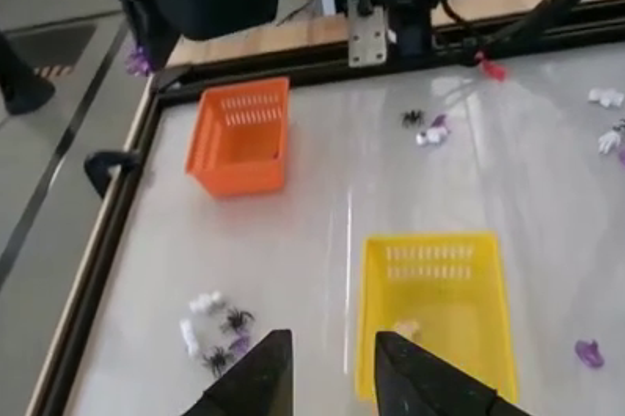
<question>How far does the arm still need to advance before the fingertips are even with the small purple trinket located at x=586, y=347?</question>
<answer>26.9 cm</answer>
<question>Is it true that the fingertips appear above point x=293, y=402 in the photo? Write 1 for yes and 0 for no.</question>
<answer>1</answer>
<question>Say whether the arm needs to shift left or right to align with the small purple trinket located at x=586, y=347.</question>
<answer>right</answer>
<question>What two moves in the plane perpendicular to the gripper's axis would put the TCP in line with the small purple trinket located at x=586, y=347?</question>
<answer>right by 23.2 cm, down by 14.9 cm</answer>
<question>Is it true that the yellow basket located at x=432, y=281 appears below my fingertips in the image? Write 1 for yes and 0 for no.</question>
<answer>0</answer>
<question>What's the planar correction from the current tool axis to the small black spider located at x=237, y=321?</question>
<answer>left by 6.1 cm, down by 16.7 cm</answer>
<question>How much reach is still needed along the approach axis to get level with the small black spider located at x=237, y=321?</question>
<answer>35.3 cm</answer>
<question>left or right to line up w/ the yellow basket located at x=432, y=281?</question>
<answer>right</answer>
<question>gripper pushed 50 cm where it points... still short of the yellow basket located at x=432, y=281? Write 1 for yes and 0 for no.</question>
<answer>0</answer>
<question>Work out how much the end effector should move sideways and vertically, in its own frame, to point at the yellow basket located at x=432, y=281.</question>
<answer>right by 12.2 cm, down by 12.2 cm</answer>
